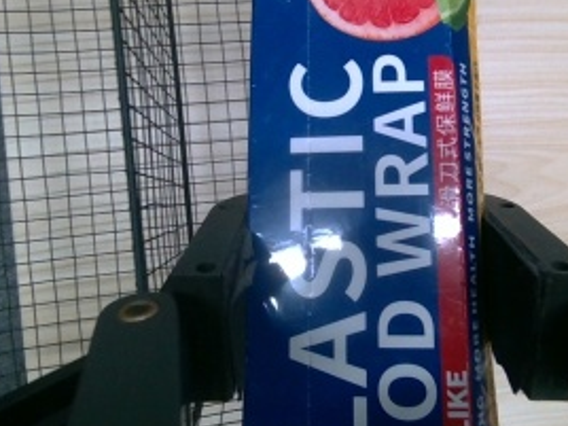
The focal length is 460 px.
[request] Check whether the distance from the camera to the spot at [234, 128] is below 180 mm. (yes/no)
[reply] No.
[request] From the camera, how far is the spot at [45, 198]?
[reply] Looks like 332 mm.
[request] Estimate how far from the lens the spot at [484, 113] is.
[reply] Roughly 343 mm.
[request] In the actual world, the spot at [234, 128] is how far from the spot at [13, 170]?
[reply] Best guess: 154 mm.
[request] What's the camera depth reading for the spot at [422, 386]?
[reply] 73 mm, roughly.
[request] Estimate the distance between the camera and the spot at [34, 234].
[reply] About 333 mm.
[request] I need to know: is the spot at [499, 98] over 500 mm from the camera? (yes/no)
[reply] No.
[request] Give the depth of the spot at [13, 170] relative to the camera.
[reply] Maybe 330 mm.
